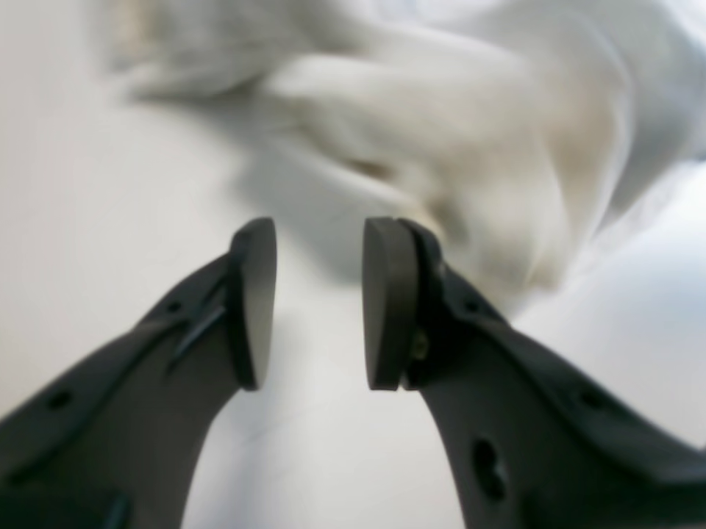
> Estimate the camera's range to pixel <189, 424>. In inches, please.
3.1 inches
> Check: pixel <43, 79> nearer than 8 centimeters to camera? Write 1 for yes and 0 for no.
0
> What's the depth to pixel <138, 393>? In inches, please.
2.5 inches
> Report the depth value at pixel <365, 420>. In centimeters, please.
15.8 centimeters
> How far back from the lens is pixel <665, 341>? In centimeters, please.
19.8 centimeters
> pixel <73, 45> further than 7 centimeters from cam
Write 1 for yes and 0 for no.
1
